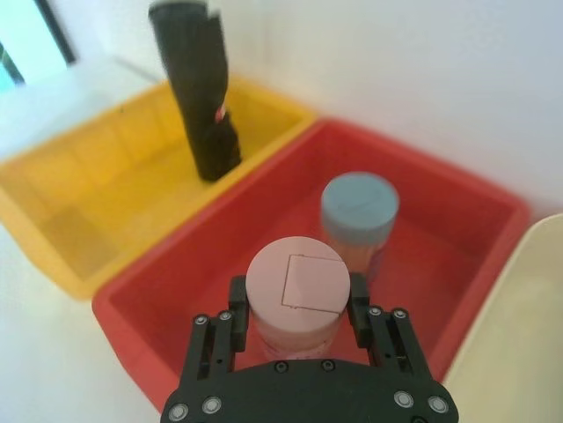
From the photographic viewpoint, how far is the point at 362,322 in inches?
5.70

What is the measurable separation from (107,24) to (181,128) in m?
0.267

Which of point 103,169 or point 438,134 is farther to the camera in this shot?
point 103,169

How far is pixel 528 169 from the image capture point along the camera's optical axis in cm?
23.4

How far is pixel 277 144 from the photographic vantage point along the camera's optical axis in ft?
0.937

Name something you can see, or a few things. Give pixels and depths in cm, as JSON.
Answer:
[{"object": "tall black roll", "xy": [200, 89], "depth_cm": 27.7}, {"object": "pink-capped jar", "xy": [296, 284], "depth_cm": 15.7}]

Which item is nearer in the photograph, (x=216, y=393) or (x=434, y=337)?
(x=216, y=393)

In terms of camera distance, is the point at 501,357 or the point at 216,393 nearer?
the point at 216,393

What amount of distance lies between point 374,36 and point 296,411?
25.1 centimetres

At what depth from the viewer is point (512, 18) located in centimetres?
18.5

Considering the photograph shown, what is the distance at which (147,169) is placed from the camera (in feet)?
1.223

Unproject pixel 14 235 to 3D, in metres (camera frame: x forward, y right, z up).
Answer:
(0.235, -0.182, -0.016)

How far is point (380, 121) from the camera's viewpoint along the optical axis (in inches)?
11.63

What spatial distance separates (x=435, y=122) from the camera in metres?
0.261

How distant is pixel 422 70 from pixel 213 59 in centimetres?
15.3

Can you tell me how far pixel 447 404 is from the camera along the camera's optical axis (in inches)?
3.81

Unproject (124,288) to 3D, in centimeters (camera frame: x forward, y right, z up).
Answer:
(20.7, -9.3, -4.6)

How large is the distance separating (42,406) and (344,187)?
0.808 feet
